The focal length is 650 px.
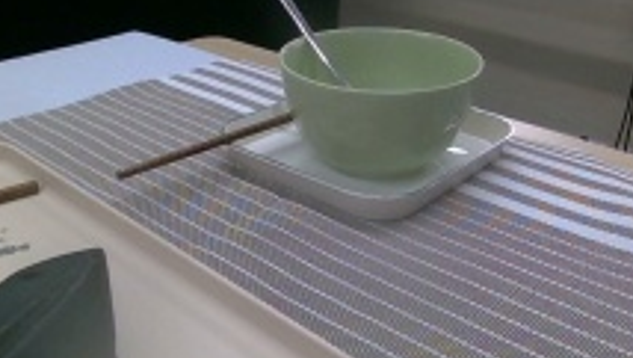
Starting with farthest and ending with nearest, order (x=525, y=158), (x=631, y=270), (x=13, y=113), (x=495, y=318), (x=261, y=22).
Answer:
1. (x=261, y=22)
2. (x=13, y=113)
3. (x=525, y=158)
4. (x=631, y=270)
5. (x=495, y=318)

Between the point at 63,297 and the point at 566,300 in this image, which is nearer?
the point at 63,297

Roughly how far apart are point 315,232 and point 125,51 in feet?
1.257

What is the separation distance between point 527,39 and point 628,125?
1.007 feet

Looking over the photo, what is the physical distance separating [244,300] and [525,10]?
140.5 cm

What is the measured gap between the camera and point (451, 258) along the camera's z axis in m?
0.313

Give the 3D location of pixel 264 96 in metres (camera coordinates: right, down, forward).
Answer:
(-0.040, -0.065, 0.522)

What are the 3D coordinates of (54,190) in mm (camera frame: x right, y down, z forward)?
(-146, 7, 371)

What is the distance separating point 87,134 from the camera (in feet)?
1.501

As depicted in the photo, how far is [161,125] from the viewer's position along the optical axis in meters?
0.471

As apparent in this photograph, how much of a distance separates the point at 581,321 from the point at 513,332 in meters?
0.032

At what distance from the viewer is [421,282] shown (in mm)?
296

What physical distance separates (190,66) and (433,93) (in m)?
0.318

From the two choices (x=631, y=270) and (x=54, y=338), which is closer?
(x=54, y=338)

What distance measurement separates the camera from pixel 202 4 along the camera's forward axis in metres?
1.202

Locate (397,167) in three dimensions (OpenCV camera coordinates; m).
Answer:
(0.047, -0.006, 0.367)

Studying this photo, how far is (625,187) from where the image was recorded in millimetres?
378

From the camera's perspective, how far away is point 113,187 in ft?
1.264

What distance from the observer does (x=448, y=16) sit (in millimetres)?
1621

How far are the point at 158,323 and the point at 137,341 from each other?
0.012m

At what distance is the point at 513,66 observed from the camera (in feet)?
5.120

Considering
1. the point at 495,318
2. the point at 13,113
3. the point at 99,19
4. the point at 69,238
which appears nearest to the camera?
the point at 495,318

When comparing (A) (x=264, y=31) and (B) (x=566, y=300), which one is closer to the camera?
(B) (x=566, y=300)
